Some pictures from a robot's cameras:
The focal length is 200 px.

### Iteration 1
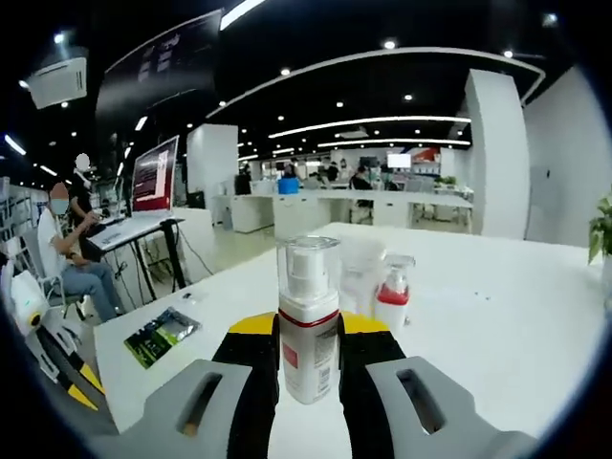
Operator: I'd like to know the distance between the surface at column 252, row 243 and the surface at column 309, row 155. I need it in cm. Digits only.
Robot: 326.3
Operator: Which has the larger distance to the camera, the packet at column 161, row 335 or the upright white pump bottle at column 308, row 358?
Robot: packet

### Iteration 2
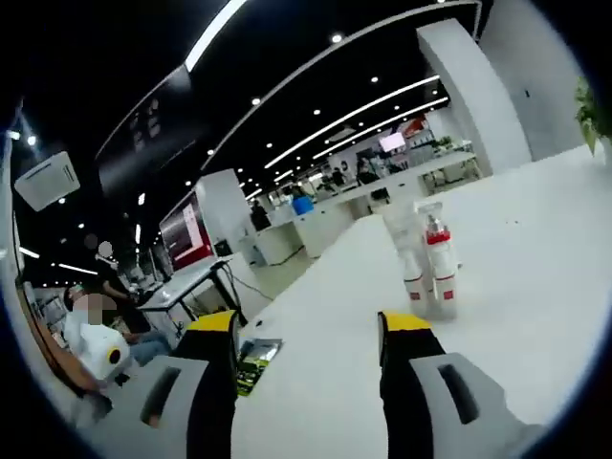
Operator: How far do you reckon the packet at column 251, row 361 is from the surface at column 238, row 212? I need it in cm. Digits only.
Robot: 458.0
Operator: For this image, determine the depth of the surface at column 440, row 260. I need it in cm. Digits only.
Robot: 22.7
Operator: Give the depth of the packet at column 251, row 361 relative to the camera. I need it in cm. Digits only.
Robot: 33.0
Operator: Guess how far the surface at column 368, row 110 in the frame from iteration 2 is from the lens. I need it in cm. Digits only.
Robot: 427.6
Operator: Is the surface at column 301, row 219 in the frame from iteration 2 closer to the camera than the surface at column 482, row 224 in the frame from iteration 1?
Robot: Nope.

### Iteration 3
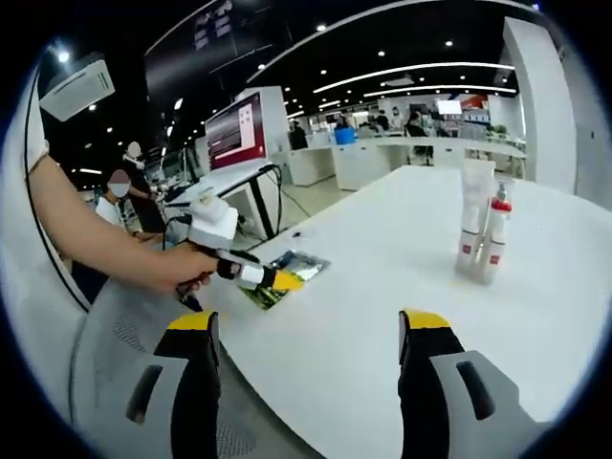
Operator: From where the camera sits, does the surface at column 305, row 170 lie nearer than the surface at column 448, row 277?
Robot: Nope.
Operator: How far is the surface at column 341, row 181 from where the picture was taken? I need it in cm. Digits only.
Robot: 311.9
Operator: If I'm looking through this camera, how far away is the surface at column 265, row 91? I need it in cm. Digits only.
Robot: 395.7
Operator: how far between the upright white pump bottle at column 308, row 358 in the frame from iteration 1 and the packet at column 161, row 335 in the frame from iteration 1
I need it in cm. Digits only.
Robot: 36.1
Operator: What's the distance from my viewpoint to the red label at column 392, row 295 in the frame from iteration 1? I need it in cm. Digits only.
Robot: 20.2

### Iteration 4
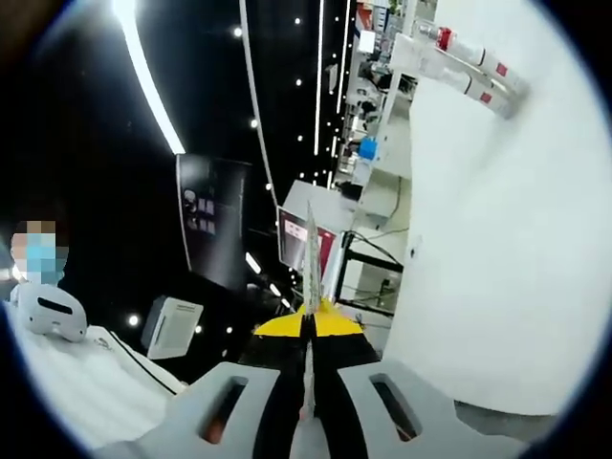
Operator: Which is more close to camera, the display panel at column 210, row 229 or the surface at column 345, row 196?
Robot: display panel at column 210, row 229
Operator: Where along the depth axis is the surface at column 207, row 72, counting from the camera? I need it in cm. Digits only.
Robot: 169.6
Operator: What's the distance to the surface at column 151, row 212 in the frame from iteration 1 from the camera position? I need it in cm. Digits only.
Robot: 51.6
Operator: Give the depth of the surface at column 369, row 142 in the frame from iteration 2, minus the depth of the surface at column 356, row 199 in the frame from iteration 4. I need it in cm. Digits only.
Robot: 65.5
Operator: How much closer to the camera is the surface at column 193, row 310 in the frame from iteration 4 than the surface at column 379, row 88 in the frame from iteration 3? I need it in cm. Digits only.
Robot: 205.6
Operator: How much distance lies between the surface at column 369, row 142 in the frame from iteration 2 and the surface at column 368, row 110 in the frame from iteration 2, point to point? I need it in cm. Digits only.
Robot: 84.4
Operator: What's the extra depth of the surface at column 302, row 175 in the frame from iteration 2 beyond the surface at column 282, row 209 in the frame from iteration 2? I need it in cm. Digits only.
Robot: 126.4
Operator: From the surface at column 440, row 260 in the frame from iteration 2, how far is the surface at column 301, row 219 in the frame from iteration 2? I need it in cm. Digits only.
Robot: 290.1
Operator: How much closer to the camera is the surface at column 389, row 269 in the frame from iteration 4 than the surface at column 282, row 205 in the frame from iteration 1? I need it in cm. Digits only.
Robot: 223.9
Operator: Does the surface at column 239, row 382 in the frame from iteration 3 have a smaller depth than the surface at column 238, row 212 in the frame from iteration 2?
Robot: Yep.
